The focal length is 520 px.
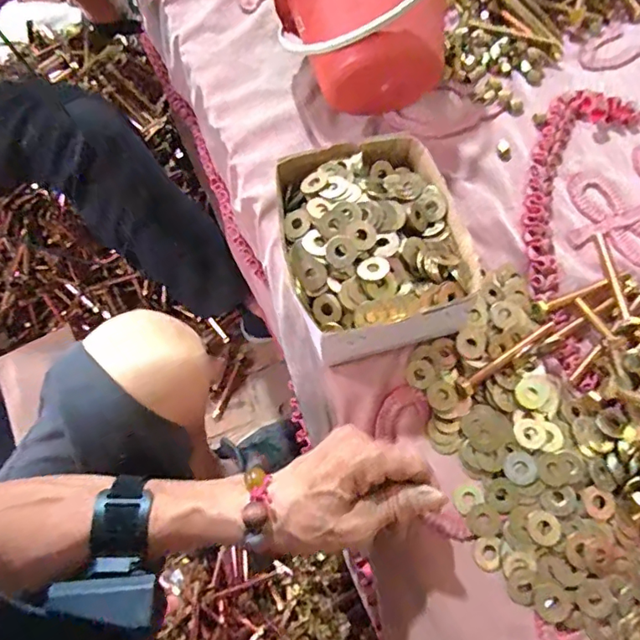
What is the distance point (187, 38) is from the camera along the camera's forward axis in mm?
619

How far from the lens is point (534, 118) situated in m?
0.554

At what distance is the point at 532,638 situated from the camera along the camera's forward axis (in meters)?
0.378

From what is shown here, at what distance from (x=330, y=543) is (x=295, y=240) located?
0.765ft

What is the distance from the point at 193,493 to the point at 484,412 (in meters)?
0.236

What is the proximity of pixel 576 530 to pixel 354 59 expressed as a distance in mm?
432

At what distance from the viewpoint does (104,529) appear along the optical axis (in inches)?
13.53

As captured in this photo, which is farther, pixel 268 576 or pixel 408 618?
pixel 268 576

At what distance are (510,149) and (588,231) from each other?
116 millimetres

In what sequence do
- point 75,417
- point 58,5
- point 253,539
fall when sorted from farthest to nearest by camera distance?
point 58,5
point 75,417
point 253,539

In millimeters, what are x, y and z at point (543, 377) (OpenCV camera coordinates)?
(187, 48, 439)

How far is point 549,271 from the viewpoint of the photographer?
468mm

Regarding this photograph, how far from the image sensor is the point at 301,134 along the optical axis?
0.557 meters

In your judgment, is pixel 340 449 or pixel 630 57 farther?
pixel 630 57

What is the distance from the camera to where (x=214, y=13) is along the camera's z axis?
0.613 meters

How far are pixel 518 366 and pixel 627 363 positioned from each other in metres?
0.082

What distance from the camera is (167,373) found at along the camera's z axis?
396 mm

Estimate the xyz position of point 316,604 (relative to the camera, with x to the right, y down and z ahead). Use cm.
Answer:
(-0.5, 36.8, 67.8)

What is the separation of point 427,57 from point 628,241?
10.10 inches

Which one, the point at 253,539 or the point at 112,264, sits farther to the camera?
the point at 112,264

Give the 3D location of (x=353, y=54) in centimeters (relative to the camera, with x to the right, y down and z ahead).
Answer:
(3.0, -23.7, 46.9)

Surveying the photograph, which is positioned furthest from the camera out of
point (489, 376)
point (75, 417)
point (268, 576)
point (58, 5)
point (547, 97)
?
point (58, 5)

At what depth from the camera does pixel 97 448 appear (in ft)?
1.290
